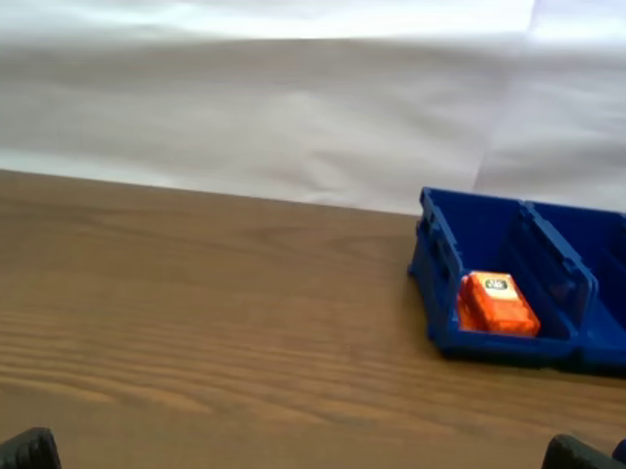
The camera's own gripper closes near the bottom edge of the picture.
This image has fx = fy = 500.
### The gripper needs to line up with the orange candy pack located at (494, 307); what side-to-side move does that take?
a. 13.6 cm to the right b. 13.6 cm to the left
a

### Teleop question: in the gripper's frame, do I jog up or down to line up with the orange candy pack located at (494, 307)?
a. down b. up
a

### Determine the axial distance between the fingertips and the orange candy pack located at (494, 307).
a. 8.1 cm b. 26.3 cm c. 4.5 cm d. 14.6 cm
b

